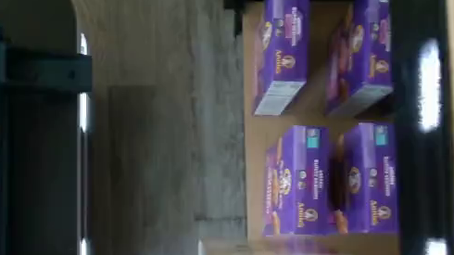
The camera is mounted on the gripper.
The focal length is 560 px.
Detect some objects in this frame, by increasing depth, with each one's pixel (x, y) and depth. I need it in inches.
1. purple box: [296, 200], 28.0 in
2. purple box: [366, 153], 28.2 in

